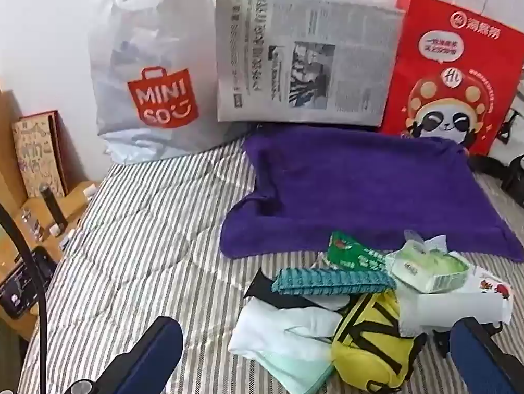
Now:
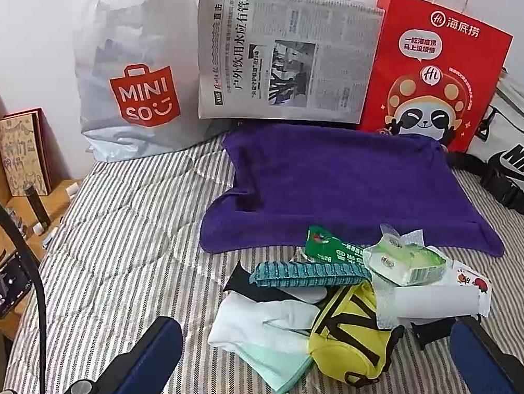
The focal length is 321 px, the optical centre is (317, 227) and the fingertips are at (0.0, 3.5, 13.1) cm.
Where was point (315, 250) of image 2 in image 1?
[337, 256]
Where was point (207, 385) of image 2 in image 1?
[227, 393]
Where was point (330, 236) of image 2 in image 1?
[352, 241]
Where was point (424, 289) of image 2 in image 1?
[446, 297]
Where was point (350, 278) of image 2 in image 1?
[375, 287]
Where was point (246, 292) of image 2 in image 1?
[267, 298]
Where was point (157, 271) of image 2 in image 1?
[176, 276]
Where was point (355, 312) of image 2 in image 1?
[378, 320]
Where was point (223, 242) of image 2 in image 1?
[244, 247]
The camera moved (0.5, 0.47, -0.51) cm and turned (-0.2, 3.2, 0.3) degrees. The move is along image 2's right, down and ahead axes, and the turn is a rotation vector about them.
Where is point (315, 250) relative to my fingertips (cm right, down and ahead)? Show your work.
Match in image 1: (337, 256)
Lens distortion: small
With the camera's turn undone = (337, 256) rotated by (0.2, -3.2, -0.3) degrees = (319, 255)
Disparity in y = 255 - 250 = 5 px, too small to triangulate
Estimated depth ≈ 33.1 cm
Right of the camera = (x - centre x) × depth / focal length = (315 - 317) × 33.1 / 321 = -0.2 cm
Down from the camera = (y - centre y) × depth / focal length = (250 - 227) × 33.1 / 321 = 2.4 cm
Offset = (right, down, depth) - fingertips = (-0.2, 2.4, 33.1) - (0.0, 3.5, 13.1) = (-0.2, -1.1, 20.0) cm
Between the fingers? no
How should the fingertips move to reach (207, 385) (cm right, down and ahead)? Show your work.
Match in image 1: (227, 393)
Lens distortion: large, but it mostly cancels out here
With the camera's turn undone = (227, 393) rotated by (0.2, -3.2, -0.3) degrees = (208, 395)
Disparity in y = 395 - 385 = 10 px
Pixels from centre = 395 - 227 = 168 px
Depth = (focal length × move down - pixels from centre × move ahead) / disparity = (321 × 0.47 - 168 × (-0.51)) / 10 = (150.87 - (-85.68)) / 10 = 236.55 / 10 = 23.7 cm
Right of the camera ≈ -9.3 cm
Down from the camera ≈ 13.4 cm
Offset = (right, down, depth) - fingertips = (-9.3, 13.4, 23.7) - (0.0, 3.5, 13.1) = (-9.3, 9.9, 10.6) cm
Between the fingers? no
